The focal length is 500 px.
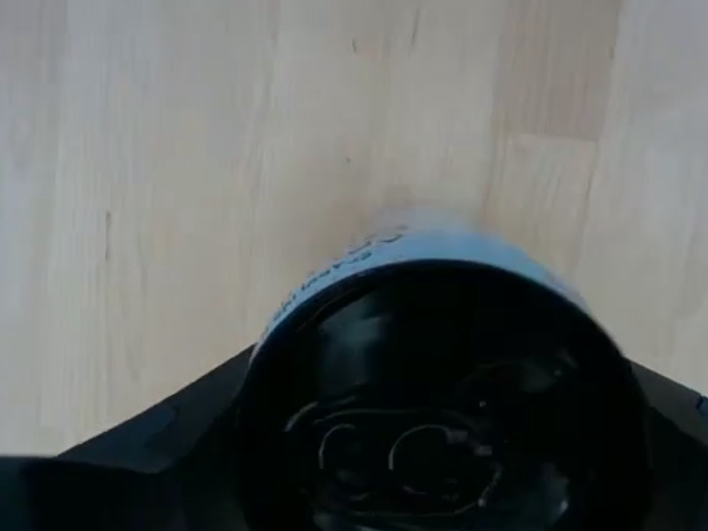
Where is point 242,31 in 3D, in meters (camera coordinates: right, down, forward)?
(-0.047, -0.098, 0.211)

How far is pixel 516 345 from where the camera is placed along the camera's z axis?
0.07m

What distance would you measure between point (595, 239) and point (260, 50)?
16.3cm

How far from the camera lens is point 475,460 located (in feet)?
0.25

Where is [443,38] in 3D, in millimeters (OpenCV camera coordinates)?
(37, -94, 208)

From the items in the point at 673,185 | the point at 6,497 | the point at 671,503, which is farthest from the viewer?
the point at 673,185

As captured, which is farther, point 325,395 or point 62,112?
point 62,112

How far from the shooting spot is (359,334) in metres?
0.08

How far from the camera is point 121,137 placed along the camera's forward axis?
0.716 feet

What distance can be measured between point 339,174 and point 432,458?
6.13 inches

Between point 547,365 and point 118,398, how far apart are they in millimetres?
212

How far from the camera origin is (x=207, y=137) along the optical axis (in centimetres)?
21.6

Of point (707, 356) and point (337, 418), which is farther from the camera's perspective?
point (707, 356)

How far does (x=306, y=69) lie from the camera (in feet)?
0.69

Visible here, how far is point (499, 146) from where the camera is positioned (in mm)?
211

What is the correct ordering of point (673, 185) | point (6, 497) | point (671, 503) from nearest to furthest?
point (6, 497) < point (671, 503) < point (673, 185)

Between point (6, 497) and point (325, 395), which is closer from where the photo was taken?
point (6, 497)

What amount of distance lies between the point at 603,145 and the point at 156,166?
19.1cm

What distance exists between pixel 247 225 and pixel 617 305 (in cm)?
16.3

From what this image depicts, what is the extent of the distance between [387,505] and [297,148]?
0.17 meters

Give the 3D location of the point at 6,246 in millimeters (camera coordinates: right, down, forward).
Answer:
(-156, -9, 226)

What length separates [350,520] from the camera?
0.08 m

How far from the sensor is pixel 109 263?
22.4cm
